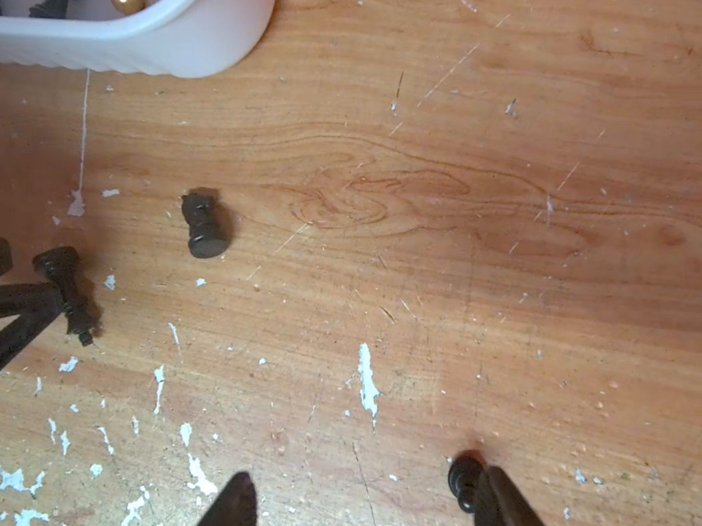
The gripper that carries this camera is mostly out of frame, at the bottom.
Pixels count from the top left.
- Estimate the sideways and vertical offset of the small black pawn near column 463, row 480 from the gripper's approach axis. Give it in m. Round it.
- 0.04 m to the right and 0.07 m down
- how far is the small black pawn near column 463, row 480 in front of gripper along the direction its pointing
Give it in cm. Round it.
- 6 cm
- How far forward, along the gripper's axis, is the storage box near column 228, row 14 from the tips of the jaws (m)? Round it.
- 0.14 m
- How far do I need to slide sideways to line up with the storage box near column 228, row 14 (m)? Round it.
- 0.06 m to the left
